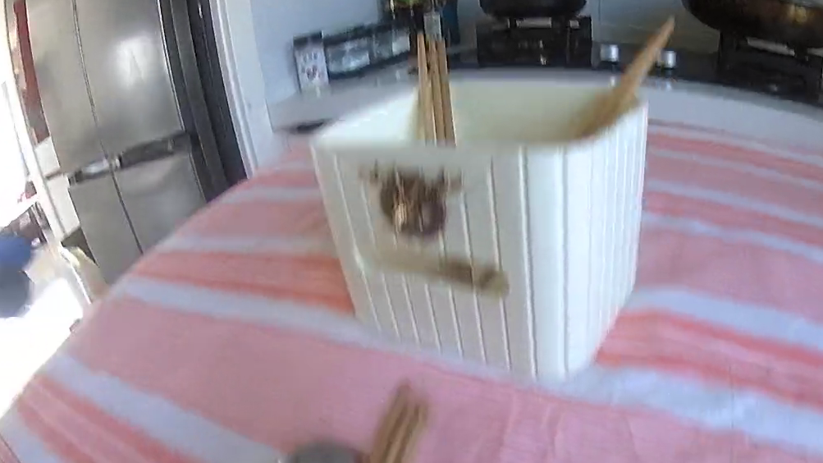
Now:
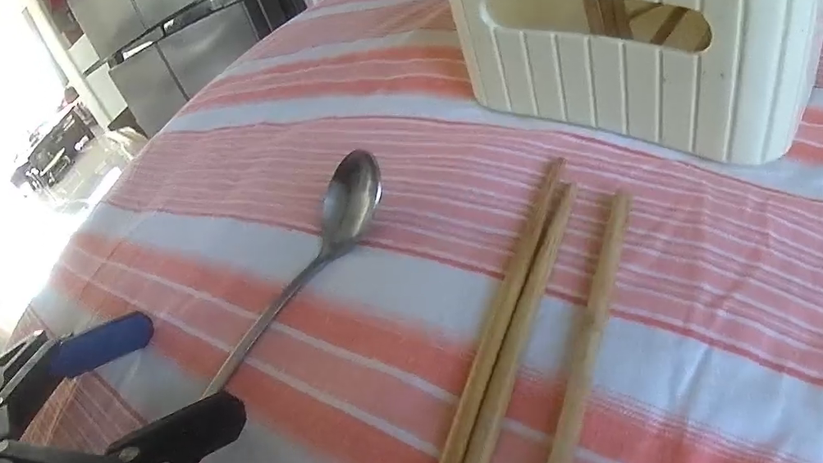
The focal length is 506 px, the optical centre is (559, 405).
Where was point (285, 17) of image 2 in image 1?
[224, 183]
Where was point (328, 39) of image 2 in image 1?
[253, 230]
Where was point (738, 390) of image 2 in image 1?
out of view
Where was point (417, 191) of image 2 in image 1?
[306, 403]
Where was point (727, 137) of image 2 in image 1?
[532, 361]
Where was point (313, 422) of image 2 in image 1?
out of view
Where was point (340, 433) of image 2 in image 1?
out of view
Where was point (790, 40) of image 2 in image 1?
[571, 281]
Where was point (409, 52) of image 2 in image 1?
[313, 260]
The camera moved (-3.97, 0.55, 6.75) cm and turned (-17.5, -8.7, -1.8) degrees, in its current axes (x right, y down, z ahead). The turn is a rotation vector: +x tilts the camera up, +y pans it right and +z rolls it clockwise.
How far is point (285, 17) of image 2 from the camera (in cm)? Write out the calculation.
In image 1: (224, 183)
Lens distortion: too large to triangulate
Depth ≈ 56.4 cm
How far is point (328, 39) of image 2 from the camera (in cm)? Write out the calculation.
In image 1: (253, 230)
Lens distortion: too large to triangulate
Depth ≈ 30.7 cm
